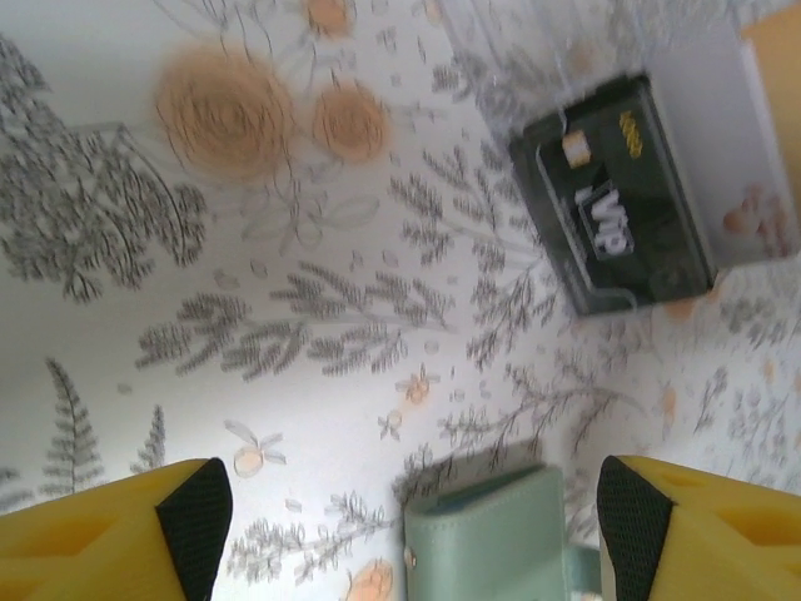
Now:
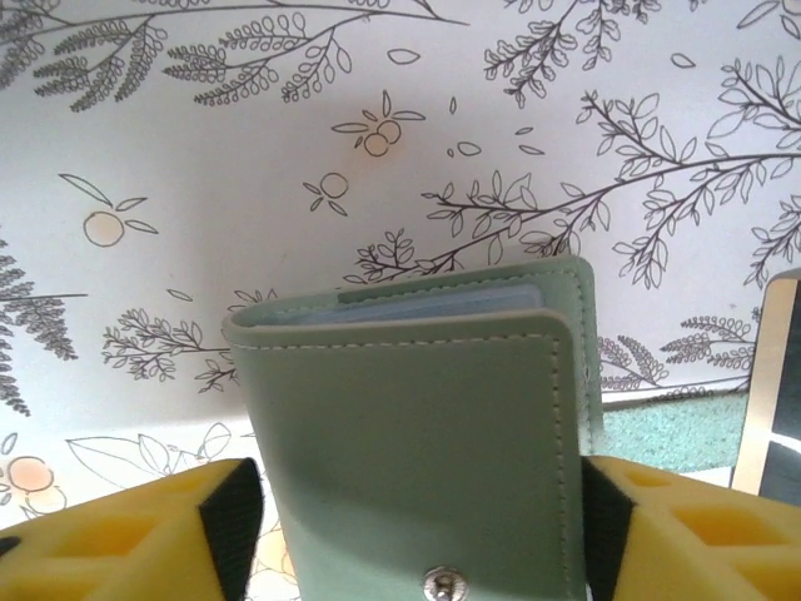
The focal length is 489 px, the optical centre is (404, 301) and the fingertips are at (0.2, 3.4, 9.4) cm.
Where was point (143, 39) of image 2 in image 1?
[297, 336]
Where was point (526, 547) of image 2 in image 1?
out of view
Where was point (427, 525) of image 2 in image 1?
out of view
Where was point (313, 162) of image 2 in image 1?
[384, 407]
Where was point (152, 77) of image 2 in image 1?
[299, 358]
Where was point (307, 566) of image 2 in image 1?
out of view
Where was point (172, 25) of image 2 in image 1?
[315, 328]
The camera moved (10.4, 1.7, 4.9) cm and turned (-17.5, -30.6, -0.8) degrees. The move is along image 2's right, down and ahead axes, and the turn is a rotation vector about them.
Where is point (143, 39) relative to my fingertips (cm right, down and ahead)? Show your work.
In image 1: (297, 336)
Lens distortion: small
Corrected for the turn = (297, 336) rotated by (17.5, 30.6, 0.8) degrees = (569, 180)
Parallax in x = 569 − 143 = 426 px
Pixels from centre = 569 − 404 = 165 px
Depth = (focal length × move right − pixels from centre × move ahead) ÷ parallax = (489 × 10.4 − 165 × 4.9) ÷ 426 = (5085.6 − 808.5) ÷ 426 = 4277.1 ÷ 426 = 10.0 cm
Right of the camera = (x − centre x) × depth ÷ focal length = (143 − 404) × 10.0 ÷ 489 = -5.3 cm
Down from the camera = (y − centre y) × depth ÷ focal length = (39 − 301) × 10.0 ÷ 489 = -5.4 cm
From the fingertips = (right, down, depth) − fingertips = (-5.3, -5.4, 10.0) − (0.2, 3.4, 9.4) = (-5.5, -8.8, 0.6) cm
If I closed now, would that point be between the fingertips? no
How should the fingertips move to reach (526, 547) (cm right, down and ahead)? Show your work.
In image 1: out of view, so can't triangulate
Depth by eye ≈ 8.4 cm
Right of the camera = (x − centre x) × depth ÷ focal length = (526 − 404) × 8.4 ÷ 489 = 2.1 cm
Down from the camera = (y − centre y) × depth ÷ focal length = (547 − 301) × 8.4 ÷ 489 = 4.2 cm
From the fingertips = (right, down, depth) − fingertips = (2.1, 4.2, 8.4) − (0.2, 3.4, 9.4) = (1.9, 0.8, -1.0) cm
If I closed now, would that point be between the fingertips? yes
